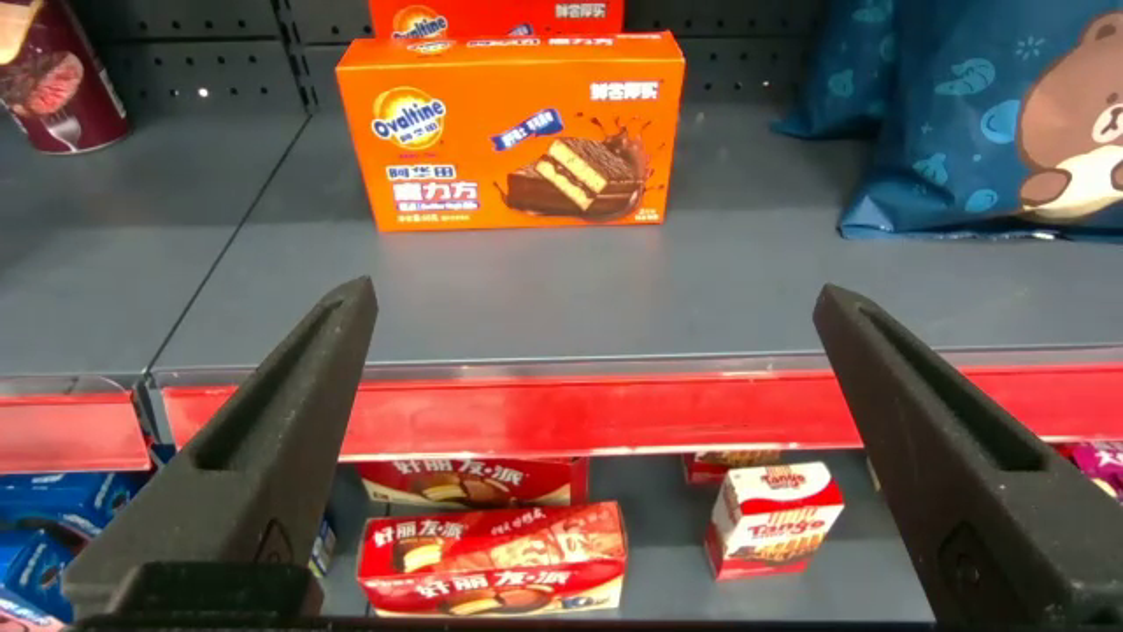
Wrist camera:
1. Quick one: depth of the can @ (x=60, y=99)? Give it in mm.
Approximately 406 mm.
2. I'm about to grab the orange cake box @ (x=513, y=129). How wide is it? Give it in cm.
I'd put it at 10.1 cm.
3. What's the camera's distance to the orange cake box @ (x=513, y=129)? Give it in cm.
It's roughly 30.0 cm from the lens.
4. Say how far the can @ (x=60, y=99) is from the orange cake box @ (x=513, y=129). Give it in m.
Best guess: 0.352 m.
